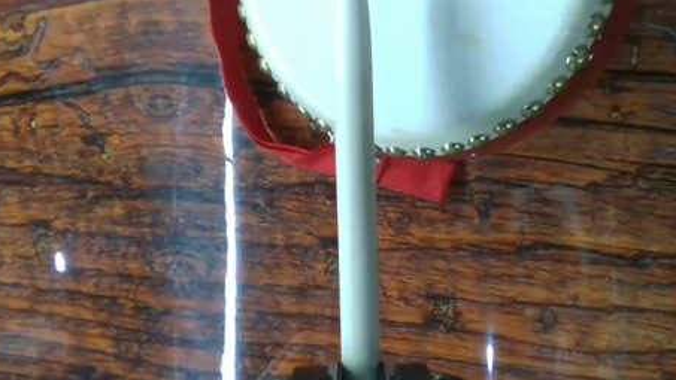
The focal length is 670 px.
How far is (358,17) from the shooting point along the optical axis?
184 millimetres

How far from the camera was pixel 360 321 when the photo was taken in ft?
0.55

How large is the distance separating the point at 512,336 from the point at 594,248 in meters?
0.08

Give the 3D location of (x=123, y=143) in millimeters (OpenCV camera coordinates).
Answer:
(-152, -33, 486)

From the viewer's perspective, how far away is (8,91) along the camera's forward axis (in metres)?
0.51

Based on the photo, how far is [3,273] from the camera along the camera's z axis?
0.56m

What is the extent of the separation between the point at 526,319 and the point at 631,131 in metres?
0.13

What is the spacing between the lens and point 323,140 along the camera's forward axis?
428 mm

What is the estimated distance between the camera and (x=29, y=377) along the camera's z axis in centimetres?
58.2

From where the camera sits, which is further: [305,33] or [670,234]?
[670,234]

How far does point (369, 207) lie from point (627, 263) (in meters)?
0.26

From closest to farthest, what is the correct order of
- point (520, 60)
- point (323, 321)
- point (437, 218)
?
point (520, 60), point (437, 218), point (323, 321)

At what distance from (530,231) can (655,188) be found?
2.83 inches

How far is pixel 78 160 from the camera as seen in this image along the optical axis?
0.51 metres

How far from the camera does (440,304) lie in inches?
16.68

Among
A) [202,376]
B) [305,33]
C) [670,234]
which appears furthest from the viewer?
[202,376]

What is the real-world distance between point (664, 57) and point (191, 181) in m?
0.31

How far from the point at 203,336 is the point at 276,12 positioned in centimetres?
28.7

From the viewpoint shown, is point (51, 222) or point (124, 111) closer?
point (124, 111)

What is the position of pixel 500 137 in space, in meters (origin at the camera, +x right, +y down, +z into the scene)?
(0.070, -0.023, 0.288)

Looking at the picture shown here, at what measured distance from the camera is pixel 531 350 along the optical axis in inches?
16.08

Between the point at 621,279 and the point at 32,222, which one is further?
the point at 32,222

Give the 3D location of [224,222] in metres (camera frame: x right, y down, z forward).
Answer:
(-0.078, 0.023, 0.471)
